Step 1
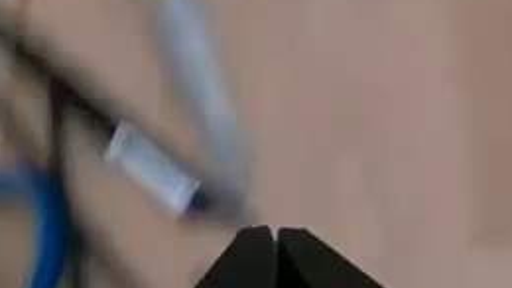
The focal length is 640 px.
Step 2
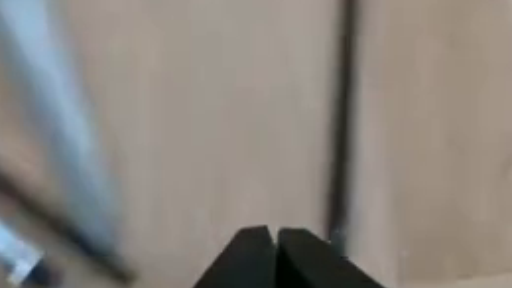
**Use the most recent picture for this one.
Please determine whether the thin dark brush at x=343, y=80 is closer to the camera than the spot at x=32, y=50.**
No.

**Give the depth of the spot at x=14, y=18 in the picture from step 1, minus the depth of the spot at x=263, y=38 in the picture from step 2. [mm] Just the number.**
46

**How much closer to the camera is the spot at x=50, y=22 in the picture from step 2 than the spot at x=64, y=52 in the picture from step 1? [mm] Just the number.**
57

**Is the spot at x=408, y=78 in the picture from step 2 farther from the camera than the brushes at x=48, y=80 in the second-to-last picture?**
No.

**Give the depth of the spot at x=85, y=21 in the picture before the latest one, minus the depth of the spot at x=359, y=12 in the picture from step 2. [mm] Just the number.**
36

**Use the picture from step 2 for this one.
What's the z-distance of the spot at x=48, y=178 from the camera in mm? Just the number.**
136

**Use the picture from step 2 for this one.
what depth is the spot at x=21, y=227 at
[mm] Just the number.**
132

